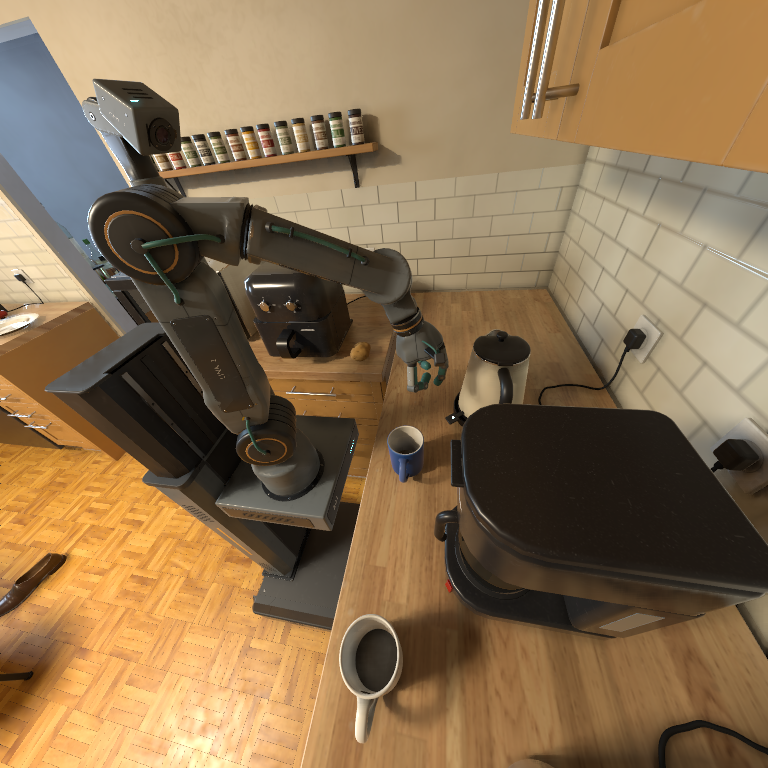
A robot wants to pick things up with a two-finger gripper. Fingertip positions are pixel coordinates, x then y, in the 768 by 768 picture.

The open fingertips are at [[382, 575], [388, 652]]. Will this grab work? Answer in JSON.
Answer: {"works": false, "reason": "slips"}

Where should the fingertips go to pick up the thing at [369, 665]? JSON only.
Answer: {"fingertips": [[355, 702], [369, 611]]}

